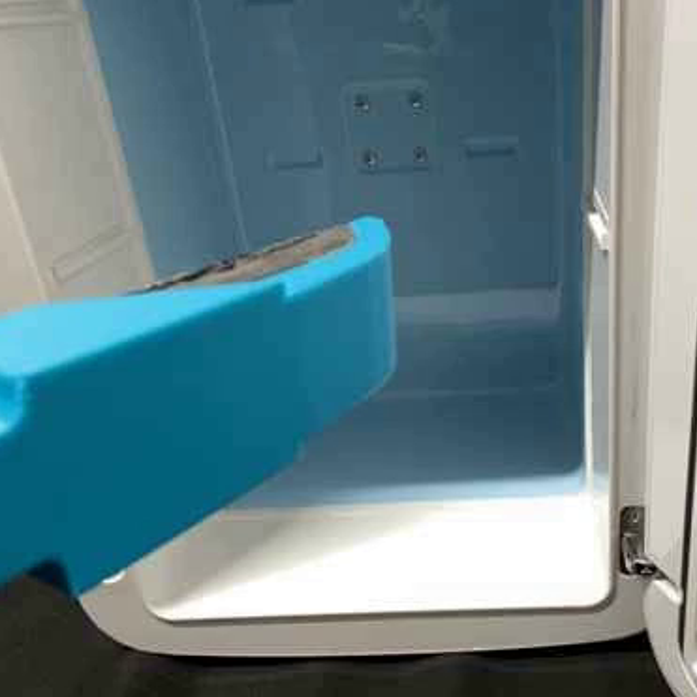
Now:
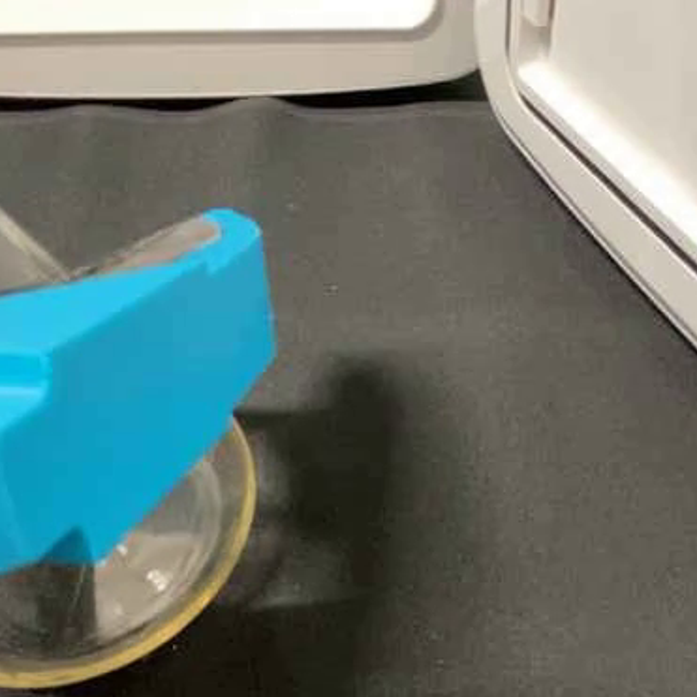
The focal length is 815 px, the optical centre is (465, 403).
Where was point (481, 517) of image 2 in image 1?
out of view
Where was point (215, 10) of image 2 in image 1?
[430, 589]
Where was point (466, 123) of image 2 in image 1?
[639, 680]
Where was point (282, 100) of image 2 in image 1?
[479, 655]
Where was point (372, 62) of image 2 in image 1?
[557, 629]
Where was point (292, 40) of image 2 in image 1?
[492, 615]
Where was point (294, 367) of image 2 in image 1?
out of view
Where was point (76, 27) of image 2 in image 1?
[324, 608]
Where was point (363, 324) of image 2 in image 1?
out of view
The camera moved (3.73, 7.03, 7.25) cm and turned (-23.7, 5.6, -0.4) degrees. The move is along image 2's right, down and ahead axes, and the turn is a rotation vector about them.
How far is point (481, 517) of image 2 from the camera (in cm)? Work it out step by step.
In image 1: out of view, so can't triangulate
Depth by eye ≈ 20.5 cm
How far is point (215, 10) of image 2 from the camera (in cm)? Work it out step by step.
In image 1: (430, 589)
Lens distortion: small
Without the rotation = (430, 589) rotated by (23.7, -5.6, 0.4) degrees = (349, 246)
Parallax in y = 246 - 10 = 236 px
Pixels from centre = 246 - 403 = -157 px
Depth = (focal length · move down - pixels from centre · move ahead) / parallax = (815 · 7.03 - (-157) · 7.25) / 236 = (5729.45 - (-1138.25)) / 236 = 6867.7 / 236 = 29.1 cm
